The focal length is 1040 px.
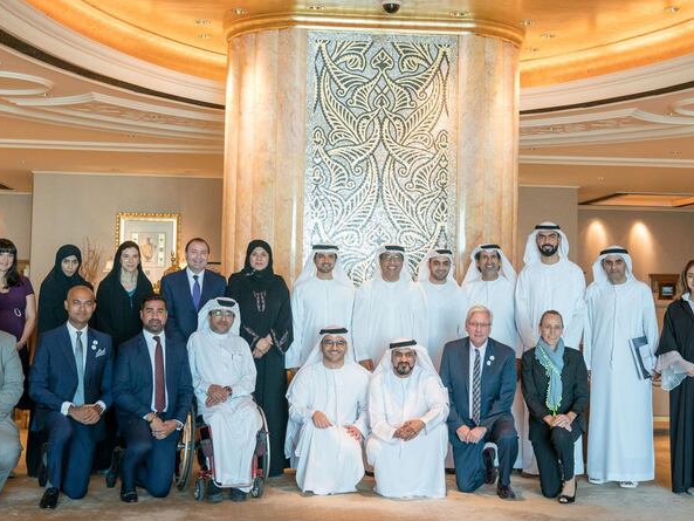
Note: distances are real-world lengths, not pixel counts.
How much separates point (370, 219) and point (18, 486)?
312 cm

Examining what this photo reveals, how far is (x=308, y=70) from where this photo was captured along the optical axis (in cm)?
790

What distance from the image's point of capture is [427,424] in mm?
6240

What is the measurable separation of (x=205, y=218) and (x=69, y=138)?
134 inches

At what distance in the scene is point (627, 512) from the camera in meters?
5.88

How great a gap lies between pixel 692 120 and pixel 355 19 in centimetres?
450

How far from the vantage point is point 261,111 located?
310 inches

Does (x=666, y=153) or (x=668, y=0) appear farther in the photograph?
(x=666, y=153)

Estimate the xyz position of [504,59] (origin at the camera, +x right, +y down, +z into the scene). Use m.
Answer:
(1.24, -1.59, 8.15)

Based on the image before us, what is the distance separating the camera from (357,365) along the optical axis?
6655 millimetres

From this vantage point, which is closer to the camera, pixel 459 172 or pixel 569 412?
pixel 569 412

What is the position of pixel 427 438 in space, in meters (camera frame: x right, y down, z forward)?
(0.48, 1.07, 6.23)

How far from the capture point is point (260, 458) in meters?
6.11

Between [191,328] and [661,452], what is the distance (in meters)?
3.96

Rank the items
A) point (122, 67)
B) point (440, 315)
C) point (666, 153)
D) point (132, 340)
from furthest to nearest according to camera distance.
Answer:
point (666, 153) → point (122, 67) → point (440, 315) → point (132, 340)

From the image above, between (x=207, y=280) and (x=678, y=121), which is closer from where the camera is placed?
(x=207, y=280)

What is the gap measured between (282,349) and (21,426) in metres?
3.57

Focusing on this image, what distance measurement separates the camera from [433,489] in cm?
617

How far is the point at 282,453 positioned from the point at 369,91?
9.27 feet

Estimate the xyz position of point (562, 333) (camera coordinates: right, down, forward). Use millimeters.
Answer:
(1367, 461, 6576)

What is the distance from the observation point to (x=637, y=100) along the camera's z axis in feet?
31.6

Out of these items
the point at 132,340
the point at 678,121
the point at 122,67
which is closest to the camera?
the point at 132,340

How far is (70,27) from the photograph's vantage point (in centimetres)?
816
